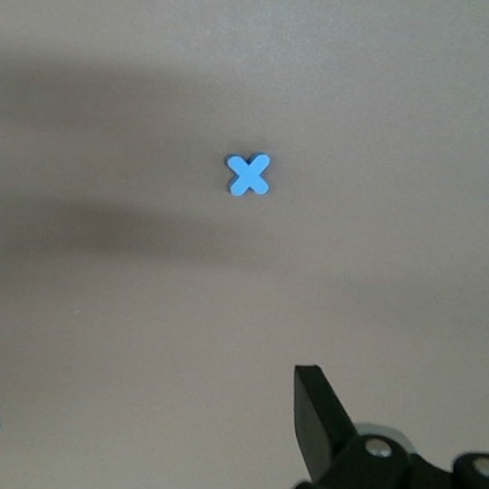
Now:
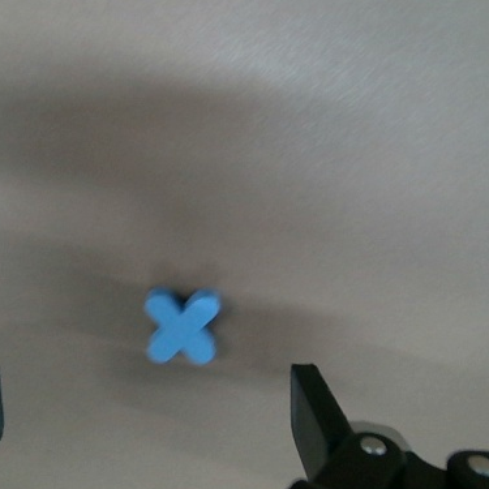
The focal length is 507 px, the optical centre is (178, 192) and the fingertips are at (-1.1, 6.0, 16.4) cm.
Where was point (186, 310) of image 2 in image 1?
[251, 162]
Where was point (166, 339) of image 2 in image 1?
[241, 181]
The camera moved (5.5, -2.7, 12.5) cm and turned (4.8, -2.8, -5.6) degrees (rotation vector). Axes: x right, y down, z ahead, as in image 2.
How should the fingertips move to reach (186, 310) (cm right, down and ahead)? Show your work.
Same point in image 1: (251, 162)
Lens distortion: small
Without the rotation = (251, 162) rotated by (-4.8, 2.8, 5.6) degrees = (277, 213)
Parallax in y = 213 − 310 = -97 px
Pixels from centre = 213 − 192 = 21 px
Depth = (focal length × move down − pixels from centre × move ahead) ÷ parallax = (507 × (-2.7) − 21 × 12.5) ÷ (-97) = (-1368.9 − 262.5) ÷ (-97) = -1631.4 ÷ (-97) = 16.8 cm
Right of the camera = (x − centre x) × depth ÷ focal length = (186 − 178) × 16.8 ÷ 507 = 0.3 cm
Down from the camera = (y − centre y) × depth ÷ focal length = (310 − 192) × 16.8 ÷ 507 = 3.9 cm
From the fingertips = (right, down, depth) − fingertips = (0.3, 3.9, 16.8) − (-1.1, 6.0, 16.4) = (1.4, -2.1, 0.4) cm
Between the fingers? no
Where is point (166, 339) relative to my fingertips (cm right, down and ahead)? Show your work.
Same point in image 1: (241, 181)
Lens distortion: small
Without the rotation = (241, 181) rotated by (-4.8, 2.8, 5.6) degrees = (265, 231)
Parallax in y = 231 − 339 = -108 px
Pixels from centre = 231 − 192 = 39 px
Depth = (focal length × move down − pixels from centre × move ahead) ÷ parallax = (507 × (-2.7) − 39 × 12.5) ÷ (-108) = (-1368.9 − 487.5) ÷ (-108) = -1856.4 ÷ (-108) = 17.2 cm
Right of the camera = (x − centre x) × depth ÷ focal length = (166 − 178) × 17.2 ÷ 507 = -0.4 cm
Down from the camera = (y − centre y) × depth ÷ focal length = (339 − 192) × 17.2 ÷ 507 = 5.0 cm
From the fingertips = (right, down, depth) − fingertips = (-0.4, 5.0, 17.2) − (-1.1, 6.0, 16.4) = (0.7, -1.0, 0.8) cm
Between the fingers? maybe
